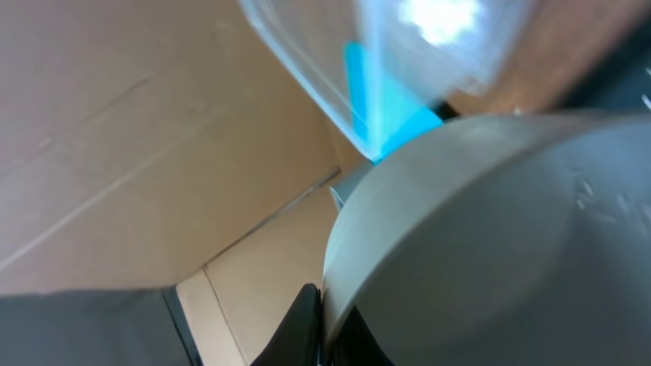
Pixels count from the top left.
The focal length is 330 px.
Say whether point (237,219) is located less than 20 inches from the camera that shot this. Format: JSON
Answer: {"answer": false}
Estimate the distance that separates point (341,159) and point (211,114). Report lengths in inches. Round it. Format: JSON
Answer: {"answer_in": 20}
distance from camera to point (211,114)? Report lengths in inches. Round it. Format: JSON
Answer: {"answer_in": 25}
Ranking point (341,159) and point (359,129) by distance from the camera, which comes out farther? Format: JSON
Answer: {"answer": "point (341,159)"}
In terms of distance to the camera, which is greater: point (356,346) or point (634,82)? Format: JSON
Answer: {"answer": "point (634,82)"}
